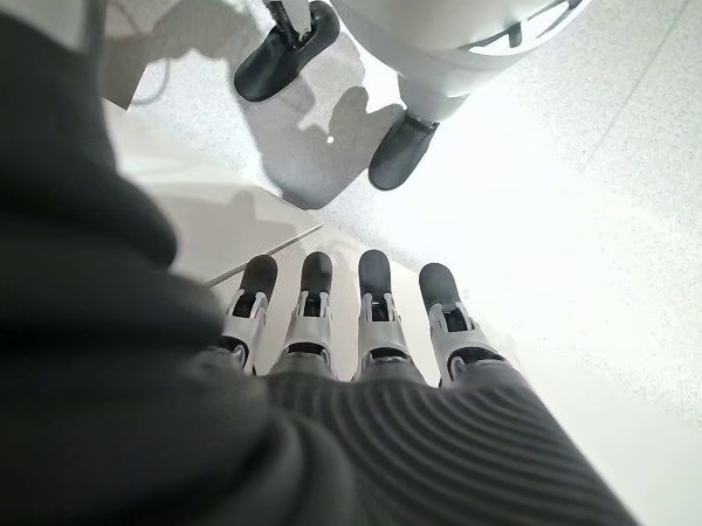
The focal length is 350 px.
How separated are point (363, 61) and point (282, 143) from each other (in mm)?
160

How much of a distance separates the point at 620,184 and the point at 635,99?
4.32 inches

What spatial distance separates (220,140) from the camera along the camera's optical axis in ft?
1.710

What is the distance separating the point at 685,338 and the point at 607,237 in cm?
18.4

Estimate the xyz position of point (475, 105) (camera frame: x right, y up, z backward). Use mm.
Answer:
(170, 216, -495)

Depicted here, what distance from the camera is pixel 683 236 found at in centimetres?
50.7

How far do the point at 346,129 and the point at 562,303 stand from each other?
400 mm

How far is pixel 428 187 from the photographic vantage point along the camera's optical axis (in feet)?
1.689

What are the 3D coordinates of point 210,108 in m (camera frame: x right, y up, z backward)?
(-0.216, 0.238, -0.516)

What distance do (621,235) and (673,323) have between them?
0.483 feet

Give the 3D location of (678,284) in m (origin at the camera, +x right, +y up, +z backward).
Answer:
(0.453, -0.030, -0.515)

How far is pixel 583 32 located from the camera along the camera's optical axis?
1.561ft

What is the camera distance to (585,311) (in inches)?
20.73

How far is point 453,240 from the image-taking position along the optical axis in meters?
0.523

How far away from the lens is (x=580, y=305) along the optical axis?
1.726 feet

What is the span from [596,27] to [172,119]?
0.603 m

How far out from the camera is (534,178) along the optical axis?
507 mm

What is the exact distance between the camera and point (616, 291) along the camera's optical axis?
1.711 ft
